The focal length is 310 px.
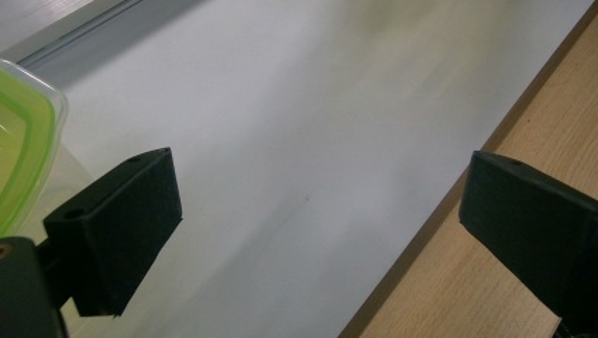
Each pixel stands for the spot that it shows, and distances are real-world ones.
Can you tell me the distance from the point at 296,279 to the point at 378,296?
3.8cm

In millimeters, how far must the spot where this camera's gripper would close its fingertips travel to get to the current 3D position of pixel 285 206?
29

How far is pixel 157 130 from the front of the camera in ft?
0.54

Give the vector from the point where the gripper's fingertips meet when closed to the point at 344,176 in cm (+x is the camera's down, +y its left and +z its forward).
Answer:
(-0.4, -1.2, 2.8)

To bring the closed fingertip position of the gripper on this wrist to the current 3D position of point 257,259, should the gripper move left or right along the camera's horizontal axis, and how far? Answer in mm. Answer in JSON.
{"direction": "left", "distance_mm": 27}

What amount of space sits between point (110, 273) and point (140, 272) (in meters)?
0.01

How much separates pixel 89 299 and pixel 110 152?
0.385 feet

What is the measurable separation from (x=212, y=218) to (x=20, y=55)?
0.576 ft

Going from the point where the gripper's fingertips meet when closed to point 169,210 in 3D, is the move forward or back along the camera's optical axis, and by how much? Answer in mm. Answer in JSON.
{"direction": "back", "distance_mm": 24}

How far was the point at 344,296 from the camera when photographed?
11.6 centimetres

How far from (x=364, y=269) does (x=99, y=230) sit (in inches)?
3.64

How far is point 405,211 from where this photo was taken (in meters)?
0.13

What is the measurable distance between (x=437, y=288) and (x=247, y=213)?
0.290ft

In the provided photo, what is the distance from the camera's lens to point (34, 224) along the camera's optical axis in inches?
5.08

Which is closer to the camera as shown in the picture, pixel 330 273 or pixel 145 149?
pixel 330 273

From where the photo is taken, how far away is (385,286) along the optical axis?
131 millimetres

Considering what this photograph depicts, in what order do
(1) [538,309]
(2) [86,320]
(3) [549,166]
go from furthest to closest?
1. (3) [549,166]
2. (1) [538,309]
3. (2) [86,320]

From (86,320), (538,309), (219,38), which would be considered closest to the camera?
(86,320)

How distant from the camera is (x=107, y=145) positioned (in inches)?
6.40

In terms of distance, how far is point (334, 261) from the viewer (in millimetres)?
123

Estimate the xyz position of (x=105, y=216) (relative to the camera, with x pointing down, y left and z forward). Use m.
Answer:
(0.010, 0.040, 0.063)

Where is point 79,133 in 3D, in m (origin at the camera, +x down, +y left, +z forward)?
(-0.020, 0.122, 0.169)

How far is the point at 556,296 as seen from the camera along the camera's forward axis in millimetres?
67

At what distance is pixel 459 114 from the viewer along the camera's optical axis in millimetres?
155

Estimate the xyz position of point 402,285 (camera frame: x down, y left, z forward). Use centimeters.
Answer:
(5.0, -4.5, 13.2)

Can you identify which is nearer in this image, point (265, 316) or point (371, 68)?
point (265, 316)

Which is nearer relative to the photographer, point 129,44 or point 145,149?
point 145,149
